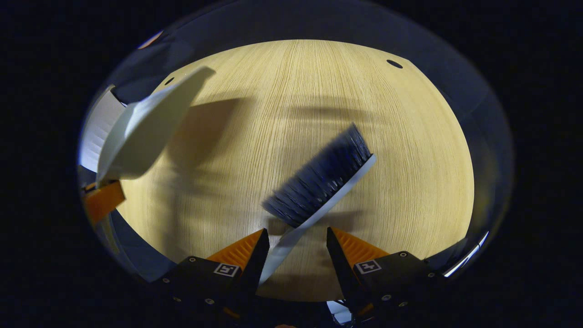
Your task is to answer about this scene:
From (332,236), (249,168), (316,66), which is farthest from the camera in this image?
(316,66)

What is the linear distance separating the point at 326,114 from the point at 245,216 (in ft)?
0.570

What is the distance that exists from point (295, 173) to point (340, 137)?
0.072m

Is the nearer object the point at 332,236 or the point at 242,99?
the point at 332,236

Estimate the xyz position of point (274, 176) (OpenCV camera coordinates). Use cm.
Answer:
(-2.0, 1.1, 15.9)

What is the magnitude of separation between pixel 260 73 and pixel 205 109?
0.424ft

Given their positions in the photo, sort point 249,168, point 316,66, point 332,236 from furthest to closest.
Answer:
point 316,66 > point 249,168 > point 332,236

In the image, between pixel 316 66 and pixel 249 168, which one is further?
pixel 316 66

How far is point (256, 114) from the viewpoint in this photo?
0.615 ft

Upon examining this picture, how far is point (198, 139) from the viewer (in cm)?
18.8

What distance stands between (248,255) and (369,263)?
86 millimetres

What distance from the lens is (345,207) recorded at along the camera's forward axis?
0.141 metres

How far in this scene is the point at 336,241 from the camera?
106mm

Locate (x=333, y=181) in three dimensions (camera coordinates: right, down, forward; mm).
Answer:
(42, 17, 144)

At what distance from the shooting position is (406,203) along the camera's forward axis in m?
0.131

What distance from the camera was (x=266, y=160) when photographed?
0.544ft

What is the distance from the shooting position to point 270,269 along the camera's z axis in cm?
12.3

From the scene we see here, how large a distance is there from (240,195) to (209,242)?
88mm

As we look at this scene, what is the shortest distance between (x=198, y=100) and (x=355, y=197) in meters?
0.327

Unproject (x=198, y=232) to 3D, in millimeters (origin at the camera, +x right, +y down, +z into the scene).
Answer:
(-125, 98, 147)

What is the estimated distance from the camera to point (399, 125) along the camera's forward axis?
0.160 meters

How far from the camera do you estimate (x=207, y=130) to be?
19.0 cm

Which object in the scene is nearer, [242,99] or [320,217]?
[320,217]
